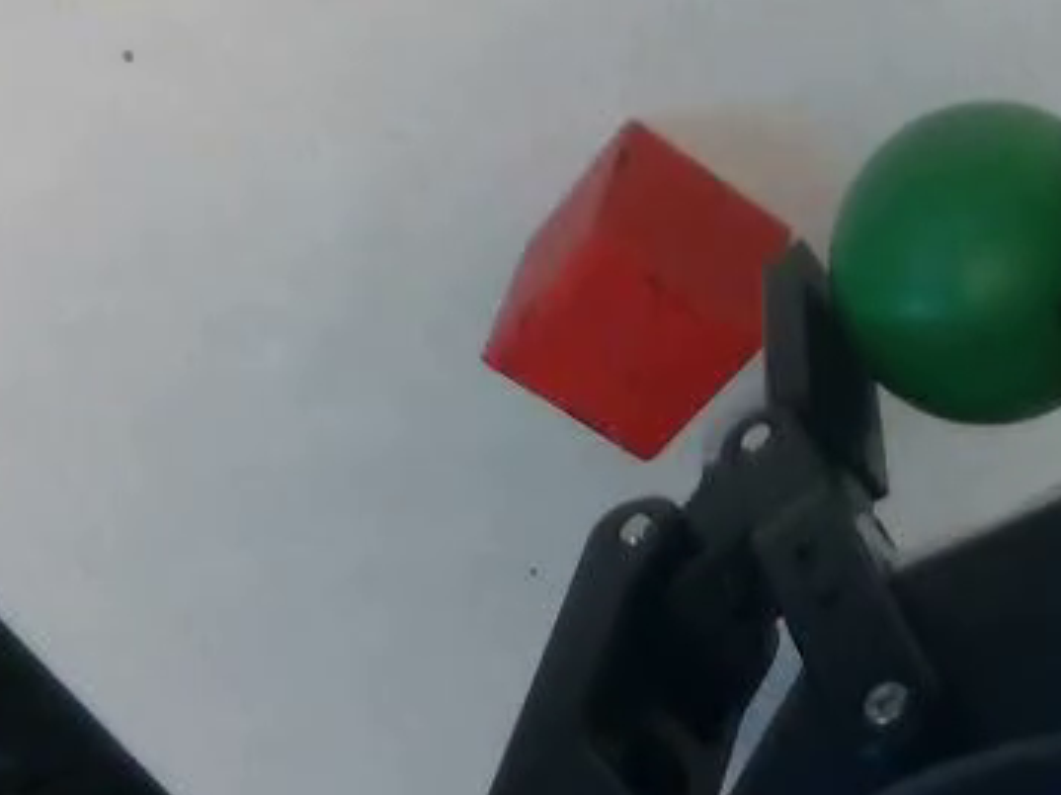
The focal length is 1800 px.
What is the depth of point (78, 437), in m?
0.527
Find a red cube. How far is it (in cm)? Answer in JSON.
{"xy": [626, 324], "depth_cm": 40.9}
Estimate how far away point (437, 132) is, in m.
0.440
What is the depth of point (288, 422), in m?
0.511
